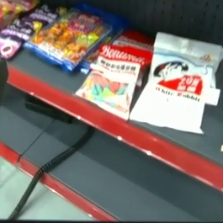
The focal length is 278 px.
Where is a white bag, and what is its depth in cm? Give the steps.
Pixel: (180, 82)
Edge pixels: (149, 77), (220, 93)
Span in the image = √((220 − 149)² + (93 − 77)²) = 73 px
Real span ≈ 14.1 cm
Distance = focal length × real span ÷ span in the image = 278 × 14.1 ÷ 73 = 53.7 cm
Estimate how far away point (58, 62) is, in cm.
64.3
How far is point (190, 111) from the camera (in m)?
0.535
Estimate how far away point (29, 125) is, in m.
1.035
